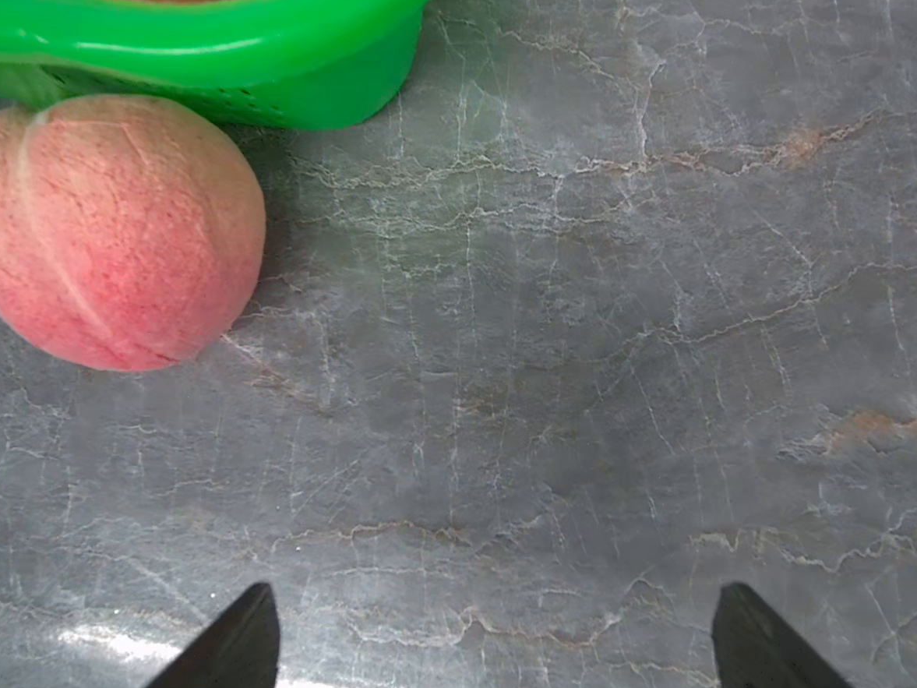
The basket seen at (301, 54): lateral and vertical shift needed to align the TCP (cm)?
3.8 to the left; 8.5 up
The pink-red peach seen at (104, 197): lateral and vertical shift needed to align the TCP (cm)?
9.4 to the left; 5.6 up
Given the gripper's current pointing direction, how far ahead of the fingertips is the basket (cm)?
5.2
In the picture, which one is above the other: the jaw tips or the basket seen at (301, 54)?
the basket seen at (301, 54)
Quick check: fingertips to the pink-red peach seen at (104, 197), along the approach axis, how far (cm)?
6.2
